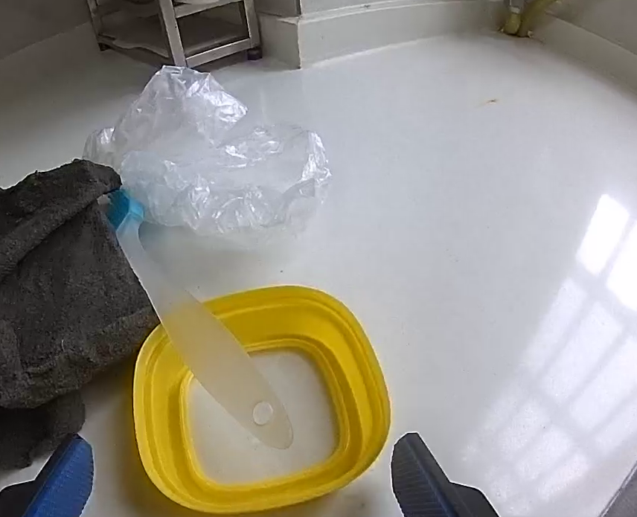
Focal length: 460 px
Give the pixel coordinates of a dark grey cloth.
(24, 302)
The translucent scoop at pixel (218, 347) and pixel (88, 28): how much farther off is the second one in centimetres?
31.1
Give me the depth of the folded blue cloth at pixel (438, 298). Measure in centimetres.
can't see any folded blue cloth
Estimate how far pixel (120, 249) lies from pixel (436, 342) in the physical scene. Measure in centimetres.
12.3
